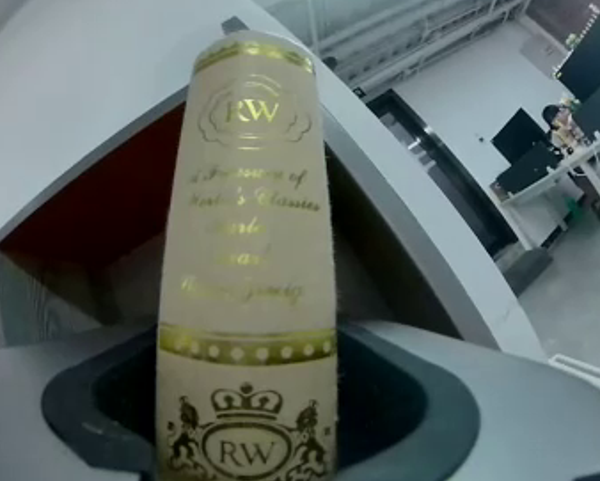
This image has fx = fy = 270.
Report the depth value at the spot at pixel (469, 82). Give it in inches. It's roughly 121.5 inches from the lens.
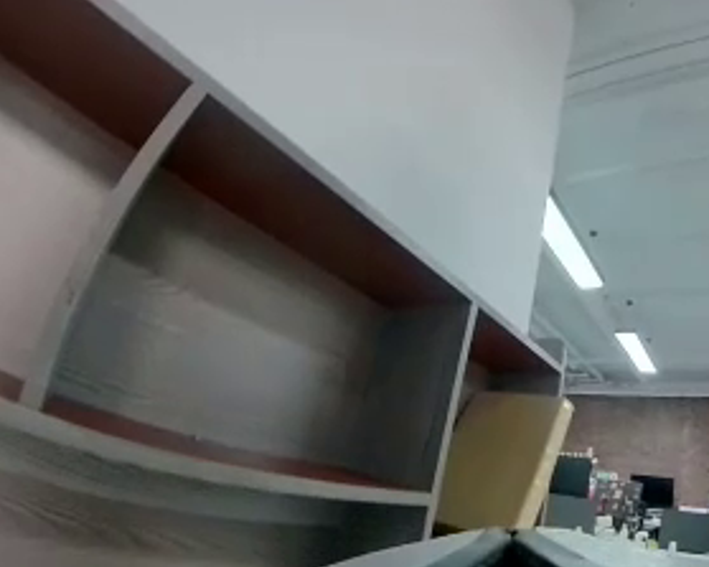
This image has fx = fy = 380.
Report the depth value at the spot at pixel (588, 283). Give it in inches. It's roughly 90.0 inches from the lens.
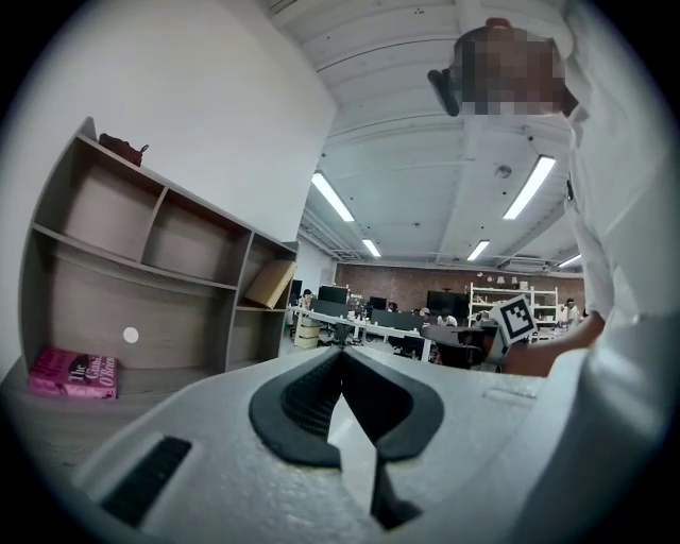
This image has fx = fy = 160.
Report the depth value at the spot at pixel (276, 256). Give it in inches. It's roughly 31.4 inches from the lens.
